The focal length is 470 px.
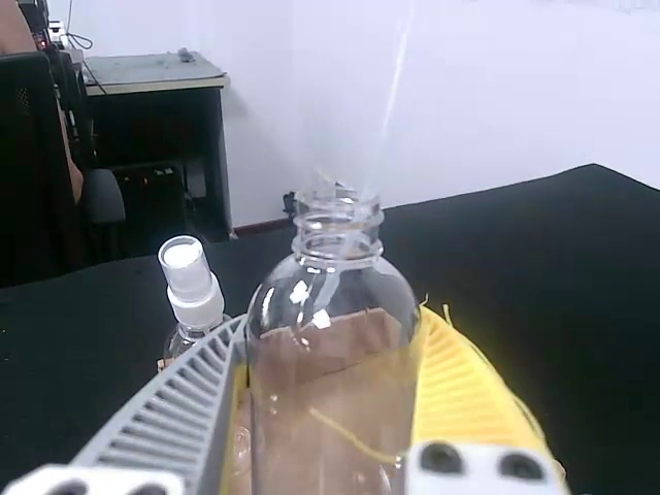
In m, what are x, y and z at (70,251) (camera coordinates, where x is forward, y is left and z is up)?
(0.717, 0.376, -0.014)

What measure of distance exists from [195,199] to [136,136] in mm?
316

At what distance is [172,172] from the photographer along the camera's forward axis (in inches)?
67.00

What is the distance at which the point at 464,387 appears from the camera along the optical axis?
96mm

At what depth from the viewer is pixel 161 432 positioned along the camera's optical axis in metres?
0.084

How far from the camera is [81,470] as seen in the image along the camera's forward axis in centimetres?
7.2

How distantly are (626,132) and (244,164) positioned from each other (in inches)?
53.36

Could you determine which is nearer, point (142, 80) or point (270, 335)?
point (270, 335)

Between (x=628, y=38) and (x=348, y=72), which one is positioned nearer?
(x=628, y=38)

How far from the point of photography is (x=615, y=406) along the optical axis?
0.333 m

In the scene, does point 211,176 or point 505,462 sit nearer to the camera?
point 505,462

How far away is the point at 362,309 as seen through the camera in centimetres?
10.5

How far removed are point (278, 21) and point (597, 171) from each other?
3.937ft

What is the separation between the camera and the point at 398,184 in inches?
46.28

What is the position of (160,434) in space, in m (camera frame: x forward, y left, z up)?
(0.084, 0.028, -0.034)

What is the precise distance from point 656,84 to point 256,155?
137.4cm

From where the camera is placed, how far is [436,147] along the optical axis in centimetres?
101.3
